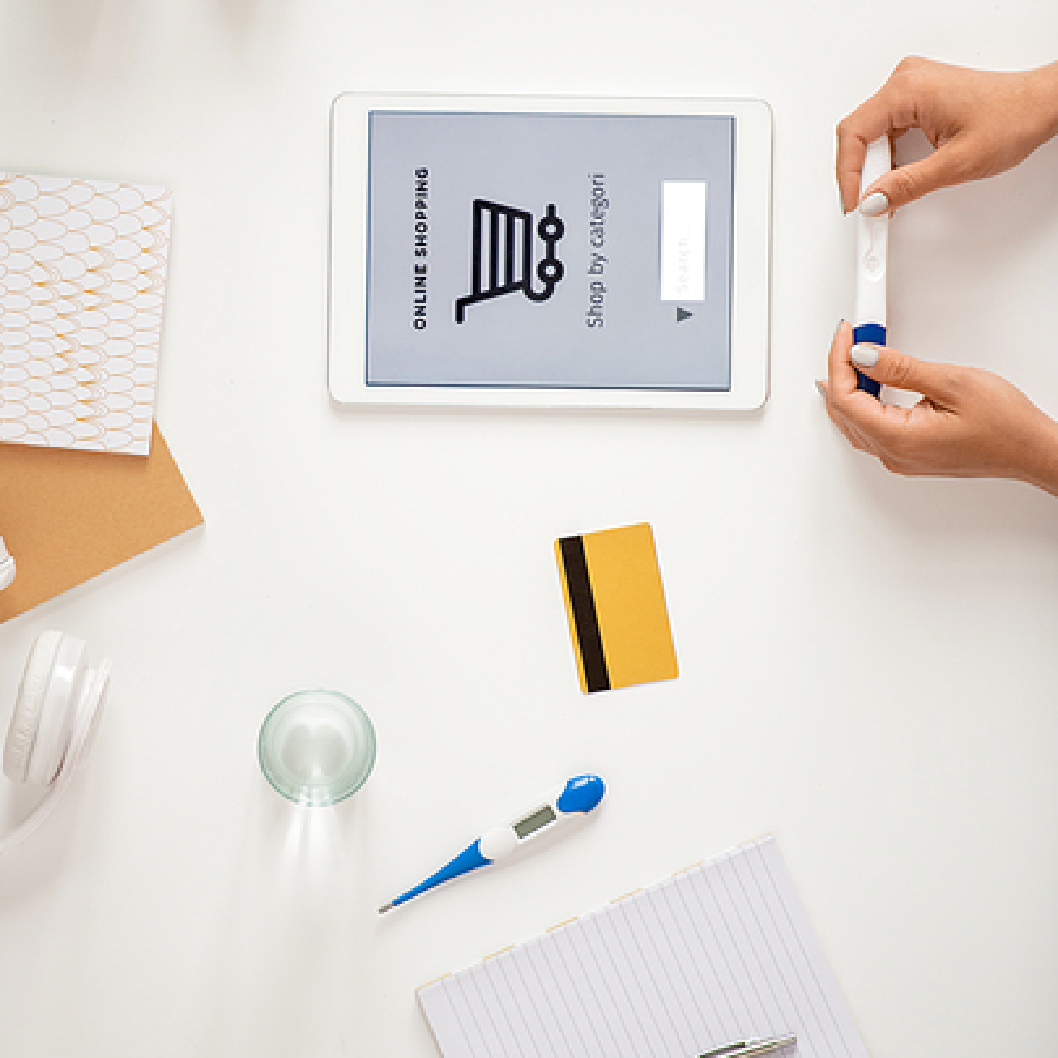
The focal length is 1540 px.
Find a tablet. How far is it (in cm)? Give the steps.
Position in the image: (549, 252)
Edge pixels: (335, 252), (769, 252)
Span in pixels = 769 − 335 = 434 px
Real span ≈ 23.7 cm
Depth = focal length × real span ÷ span in pixels = 1540 × 23.7 ÷ 434 = 84.1 cm
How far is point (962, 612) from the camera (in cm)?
85.5
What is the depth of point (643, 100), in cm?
83.6
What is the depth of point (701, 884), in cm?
84.6
